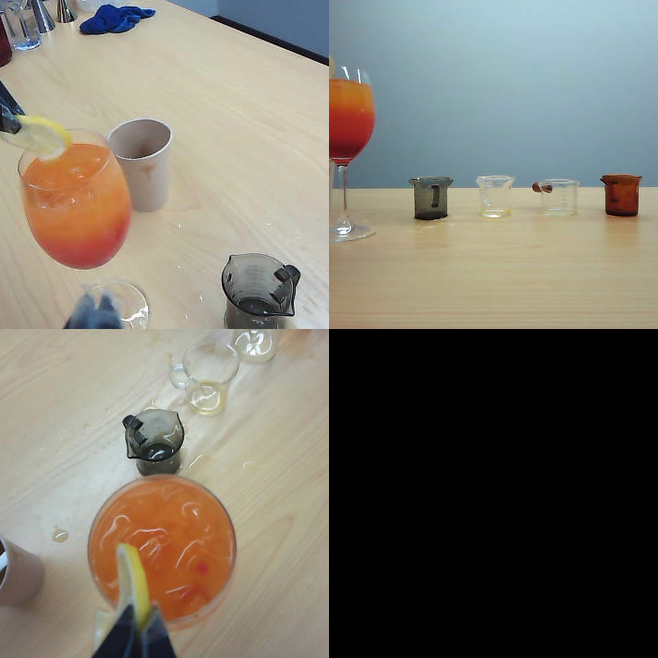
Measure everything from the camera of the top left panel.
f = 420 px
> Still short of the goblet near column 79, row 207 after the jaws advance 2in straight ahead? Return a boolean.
True
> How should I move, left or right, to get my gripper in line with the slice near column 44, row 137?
left
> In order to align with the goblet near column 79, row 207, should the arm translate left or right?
left
